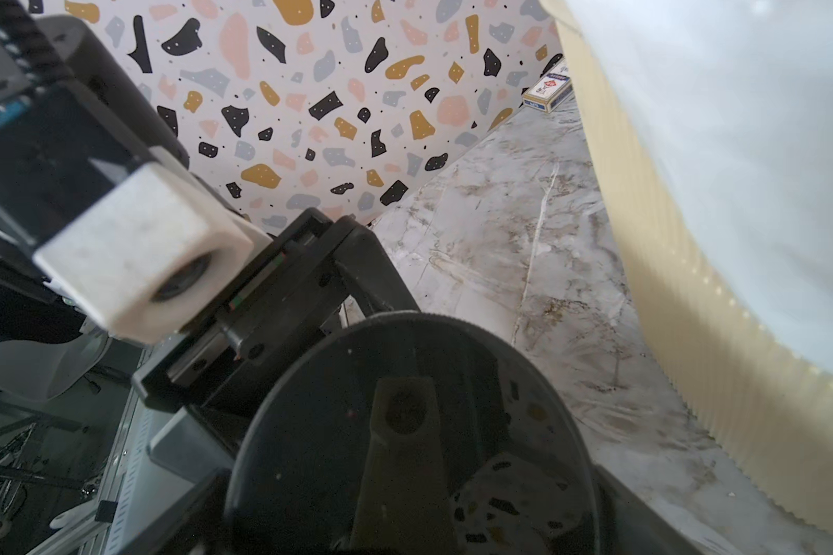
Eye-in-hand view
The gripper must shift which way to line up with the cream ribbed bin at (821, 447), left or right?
right
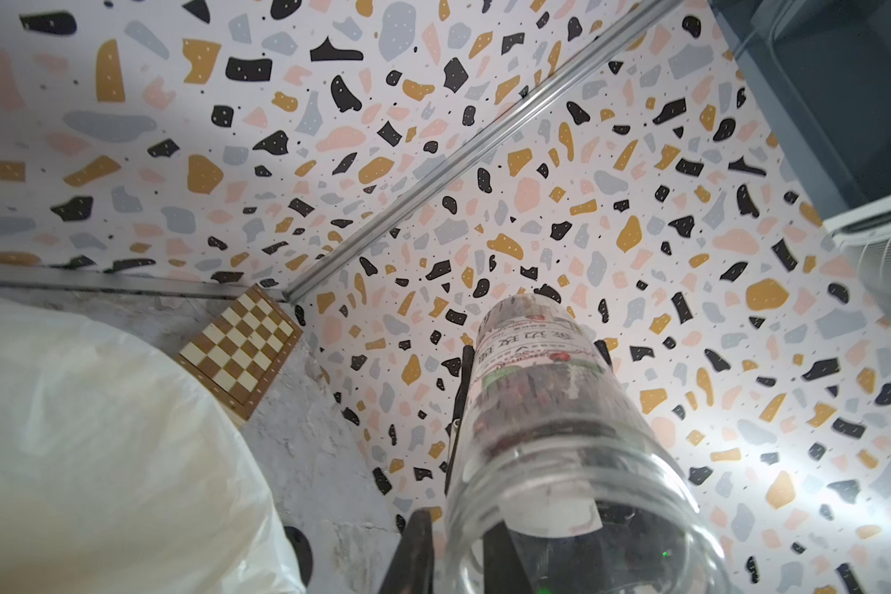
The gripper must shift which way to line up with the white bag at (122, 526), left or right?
left
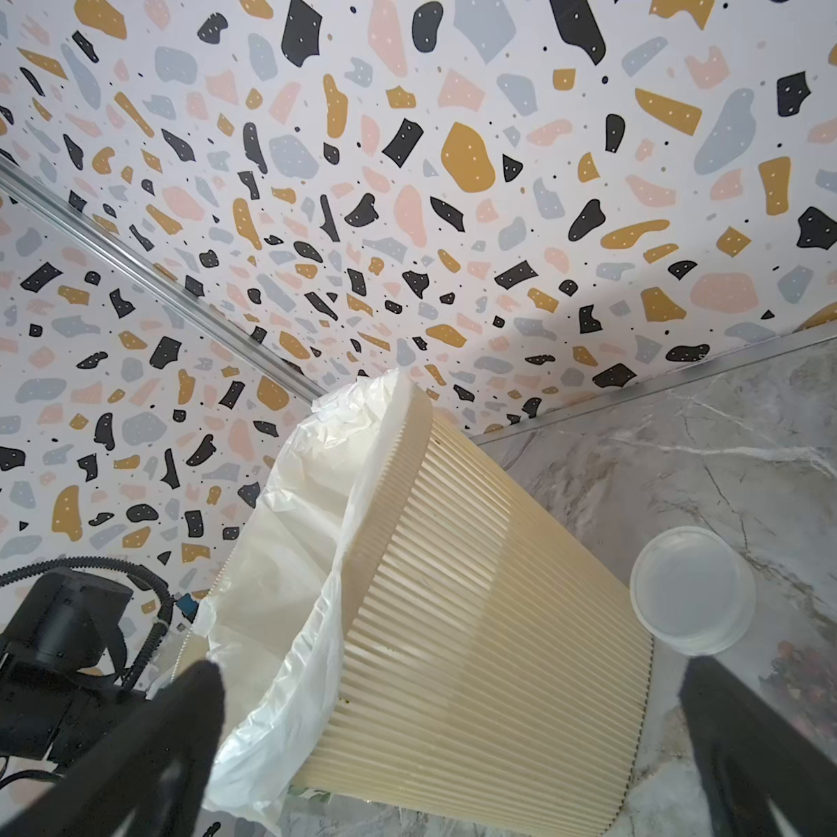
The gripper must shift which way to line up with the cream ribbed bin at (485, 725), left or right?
right
